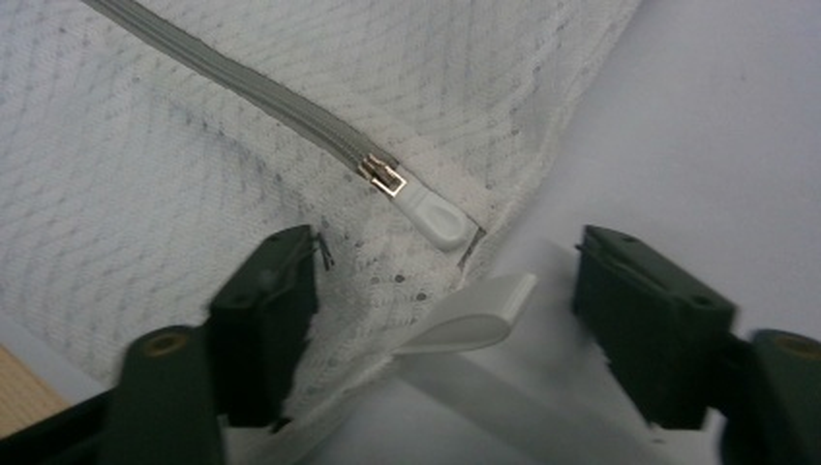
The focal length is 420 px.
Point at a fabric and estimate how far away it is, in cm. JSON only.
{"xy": [155, 175], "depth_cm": 10.9}
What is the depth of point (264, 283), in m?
0.072
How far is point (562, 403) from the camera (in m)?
0.107
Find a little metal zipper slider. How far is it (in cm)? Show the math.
Pixel: (434, 216)
Endpoints: (371, 156), (464, 244)
Size in the image = sqrt((464 - 371)^2 + (244 - 156)^2) = 128 px
True size ≈ 3.0 cm
Depth = focal length * true size / size in the image = 420 * 3.0 / 128 = 9.8 cm
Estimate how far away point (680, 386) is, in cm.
6.5
